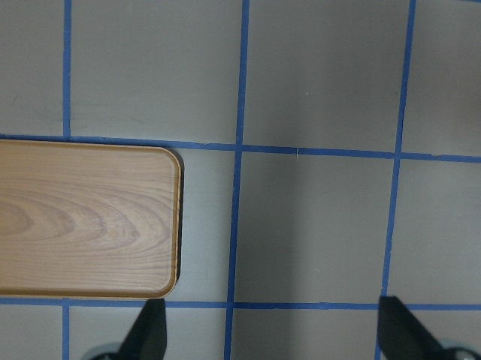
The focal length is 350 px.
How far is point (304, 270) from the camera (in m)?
0.536
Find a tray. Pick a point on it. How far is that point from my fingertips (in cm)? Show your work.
Where the fingertips would meet: pixel (269, 305), depth ≈ 16.0 cm
Tray: pixel (91, 211), depth ≈ 50.1 cm
Ahead = object depth - fingertip depth = 50.1 - 16.0 = 34.1 cm
Right of the fingertips ≈ -23.2 cm
Down from the fingertips ≈ -1.1 cm
Straight-line distance = sqrt(ahead^2 + right^2 + down^2) = sqrt(34.1^2 + (-23.2)^2 + (-1.1)^2) = 41.3 cm
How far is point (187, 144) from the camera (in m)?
0.504
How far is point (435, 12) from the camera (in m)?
0.513
